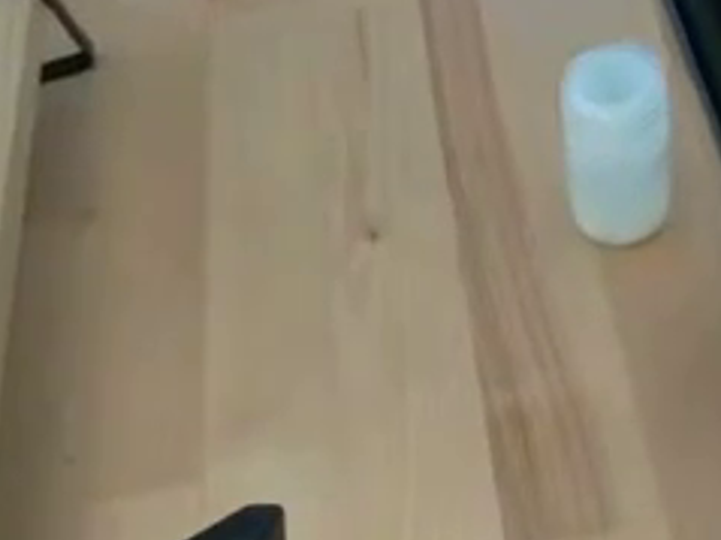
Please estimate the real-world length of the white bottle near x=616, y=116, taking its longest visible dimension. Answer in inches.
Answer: ~2.6 inches.
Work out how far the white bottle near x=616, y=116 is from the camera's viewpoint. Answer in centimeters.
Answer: ~28.3 centimeters.
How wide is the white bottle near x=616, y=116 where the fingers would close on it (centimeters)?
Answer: ~3.1 centimeters.
